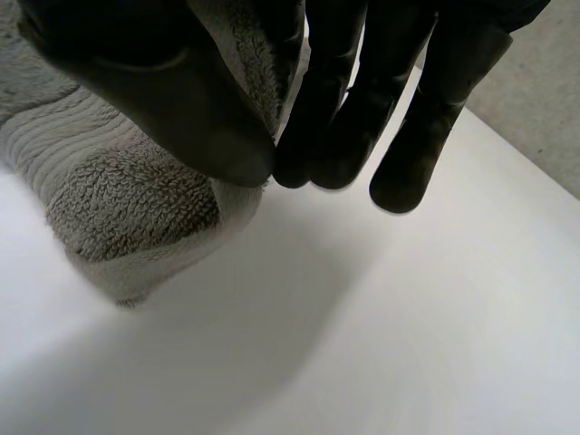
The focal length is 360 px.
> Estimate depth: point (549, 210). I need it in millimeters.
Maybe 415 millimeters.
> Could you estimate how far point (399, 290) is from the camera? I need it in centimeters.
Its depth is about 20.5 centimeters.
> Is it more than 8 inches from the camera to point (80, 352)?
No
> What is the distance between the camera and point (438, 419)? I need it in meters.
That's 0.164 meters.
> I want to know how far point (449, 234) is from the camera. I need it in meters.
I'd say 0.269 meters.
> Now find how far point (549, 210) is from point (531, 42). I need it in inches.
Roughly 9.5 inches.
